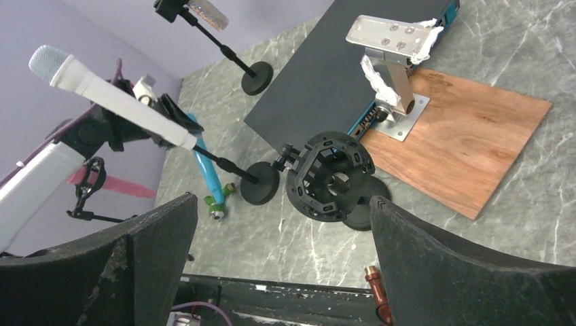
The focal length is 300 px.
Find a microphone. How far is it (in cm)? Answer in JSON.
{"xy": [53, 64], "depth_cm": 37.4}
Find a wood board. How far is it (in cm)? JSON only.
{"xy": [454, 156], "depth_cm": 50.6}
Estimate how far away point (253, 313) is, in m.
0.626
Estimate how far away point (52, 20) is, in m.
0.821
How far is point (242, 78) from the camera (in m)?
0.904
